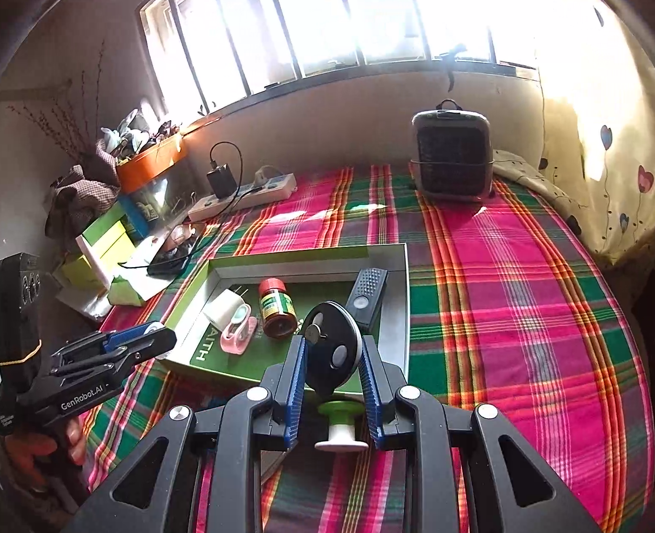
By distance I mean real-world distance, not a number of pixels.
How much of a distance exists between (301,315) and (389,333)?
0.286ft

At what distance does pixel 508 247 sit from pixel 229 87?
685 millimetres

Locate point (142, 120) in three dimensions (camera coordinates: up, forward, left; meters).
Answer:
(0.418, 0.507, 0.520)

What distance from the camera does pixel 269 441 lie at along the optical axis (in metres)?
0.060

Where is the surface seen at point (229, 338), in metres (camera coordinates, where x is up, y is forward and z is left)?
(-0.066, 0.222, 0.091)

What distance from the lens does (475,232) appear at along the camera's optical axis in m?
0.283

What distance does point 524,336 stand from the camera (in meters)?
0.166

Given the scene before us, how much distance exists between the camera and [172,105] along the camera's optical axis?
0.556m

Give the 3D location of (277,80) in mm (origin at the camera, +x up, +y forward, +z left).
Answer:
(436, 486, 117)

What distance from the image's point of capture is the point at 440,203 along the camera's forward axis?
0.347 m

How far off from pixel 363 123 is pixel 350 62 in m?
0.149

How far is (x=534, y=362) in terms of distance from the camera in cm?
14.7

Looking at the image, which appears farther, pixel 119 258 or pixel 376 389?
pixel 119 258

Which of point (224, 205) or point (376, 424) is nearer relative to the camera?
point (376, 424)

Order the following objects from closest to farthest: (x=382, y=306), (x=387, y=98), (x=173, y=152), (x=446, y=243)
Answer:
1. (x=382, y=306)
2. (x=446, y=243)
3. (x=387, y=98)
4. (x=173, y=152)

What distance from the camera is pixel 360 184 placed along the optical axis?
455 millimetres

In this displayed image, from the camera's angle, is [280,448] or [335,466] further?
[335,466]

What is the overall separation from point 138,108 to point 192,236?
1.690 ft

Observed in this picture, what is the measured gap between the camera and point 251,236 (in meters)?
0.390

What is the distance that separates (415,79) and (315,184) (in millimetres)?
307

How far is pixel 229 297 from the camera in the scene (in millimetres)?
264

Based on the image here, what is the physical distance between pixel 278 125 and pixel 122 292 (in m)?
0.479

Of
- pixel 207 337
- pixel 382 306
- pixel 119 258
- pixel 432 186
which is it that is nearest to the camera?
pixel 382 306
